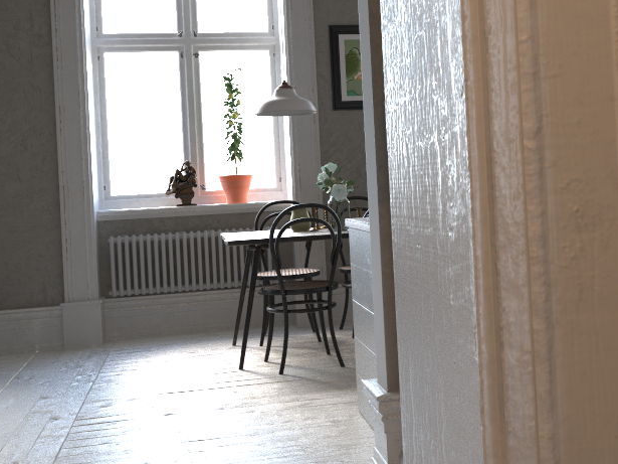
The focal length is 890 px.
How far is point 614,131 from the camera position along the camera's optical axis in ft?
2.78

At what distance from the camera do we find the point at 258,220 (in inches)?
260

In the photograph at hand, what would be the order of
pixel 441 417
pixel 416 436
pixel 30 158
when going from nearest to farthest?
pixel 441 417
pixel 416 436
pixel 30 158

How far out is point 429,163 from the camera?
3.30 feet

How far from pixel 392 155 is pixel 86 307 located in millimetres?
5304

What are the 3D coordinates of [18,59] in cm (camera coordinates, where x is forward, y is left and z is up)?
(614, 192, 115)

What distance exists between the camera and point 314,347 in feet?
18.5

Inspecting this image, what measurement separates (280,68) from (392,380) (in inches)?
160

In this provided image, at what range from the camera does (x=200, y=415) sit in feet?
13.7

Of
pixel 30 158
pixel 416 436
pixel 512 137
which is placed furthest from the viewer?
pixel 30 158

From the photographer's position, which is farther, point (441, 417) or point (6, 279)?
point (6, 279)

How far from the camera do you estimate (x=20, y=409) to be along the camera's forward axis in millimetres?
4575

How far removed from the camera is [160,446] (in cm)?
372

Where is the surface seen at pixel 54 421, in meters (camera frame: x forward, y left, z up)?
(4.27, 1.14, -0.85)

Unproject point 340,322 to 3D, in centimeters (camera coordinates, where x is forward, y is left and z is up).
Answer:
(648, -23, -65)

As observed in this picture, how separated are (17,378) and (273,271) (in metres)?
1.70

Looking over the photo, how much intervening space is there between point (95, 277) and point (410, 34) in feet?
17.9

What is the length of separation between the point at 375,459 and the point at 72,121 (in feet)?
12.4

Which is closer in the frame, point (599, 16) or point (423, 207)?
point (599, 16)

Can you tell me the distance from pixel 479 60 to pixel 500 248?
0.18 metres

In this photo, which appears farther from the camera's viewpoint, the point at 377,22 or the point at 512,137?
the point at 377,22

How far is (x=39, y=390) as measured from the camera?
197 inches

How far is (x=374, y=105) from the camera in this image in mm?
3039
